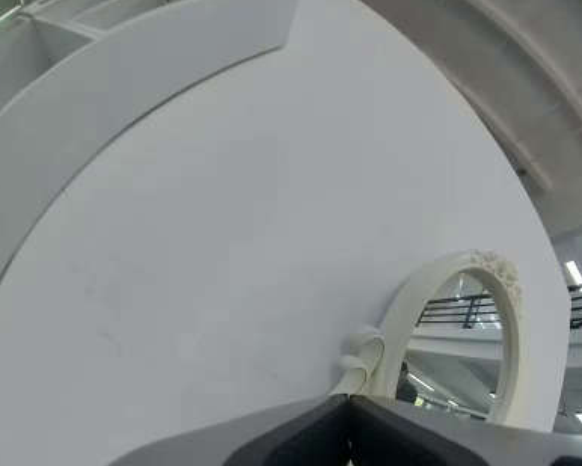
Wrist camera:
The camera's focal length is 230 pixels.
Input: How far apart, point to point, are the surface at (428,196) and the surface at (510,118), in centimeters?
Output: 470.8 cm
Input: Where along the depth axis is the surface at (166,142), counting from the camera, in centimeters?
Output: 54.9 cm
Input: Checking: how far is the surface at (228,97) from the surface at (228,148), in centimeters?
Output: 20.1 cm
